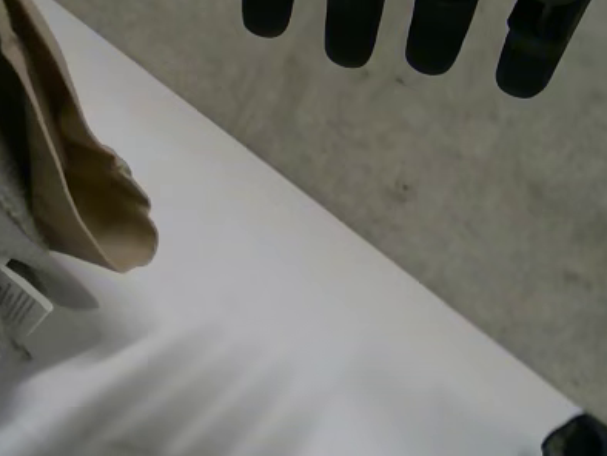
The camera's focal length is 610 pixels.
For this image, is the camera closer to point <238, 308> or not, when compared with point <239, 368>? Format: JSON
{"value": false}
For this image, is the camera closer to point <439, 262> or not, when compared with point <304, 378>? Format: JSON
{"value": false}
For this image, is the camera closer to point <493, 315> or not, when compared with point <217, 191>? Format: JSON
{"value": false}
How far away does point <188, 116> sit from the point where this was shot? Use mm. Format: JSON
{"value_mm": 732}
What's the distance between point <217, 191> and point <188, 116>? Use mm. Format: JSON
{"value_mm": 186}
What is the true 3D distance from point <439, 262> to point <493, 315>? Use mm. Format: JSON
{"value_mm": 85}
